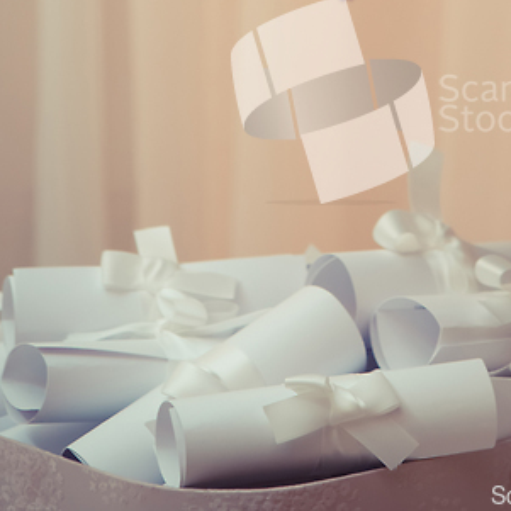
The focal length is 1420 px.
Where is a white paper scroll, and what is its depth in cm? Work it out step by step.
Pixel: (313, 447)
Edge pixels: (157, 450), (493, 403)
Span in the image = sqrt((493 - 157)**2 + (450 - 403)**2) = 339 px
True span ~ 19.6 cm
Distance = focal length * true span / span in the image = 1420 * 19.6 / 339 = 82.1 cm
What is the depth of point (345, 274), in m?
0.983
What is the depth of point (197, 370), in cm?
87.0
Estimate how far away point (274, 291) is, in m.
1.037
